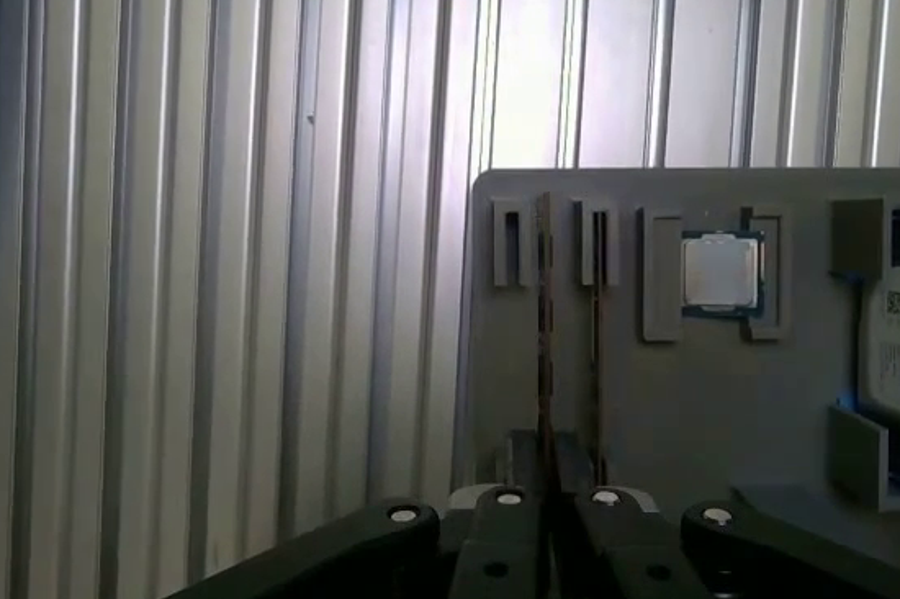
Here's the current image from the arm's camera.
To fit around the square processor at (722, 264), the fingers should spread 3 cm.
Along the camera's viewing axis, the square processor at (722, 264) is 28 cm out.
